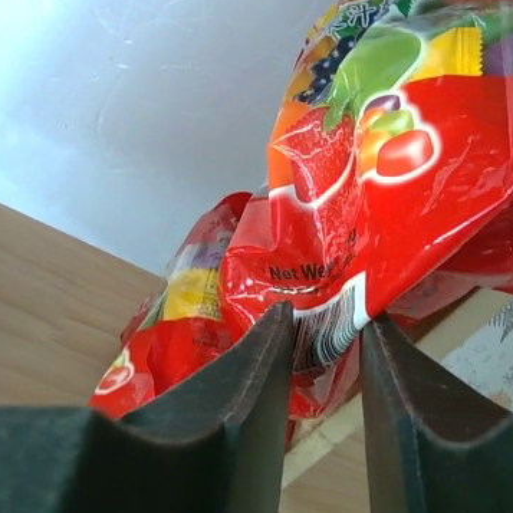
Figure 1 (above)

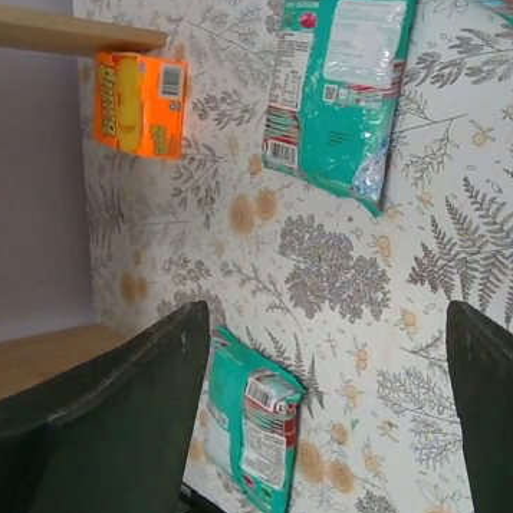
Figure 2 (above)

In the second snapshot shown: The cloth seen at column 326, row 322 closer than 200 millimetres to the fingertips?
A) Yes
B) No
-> B
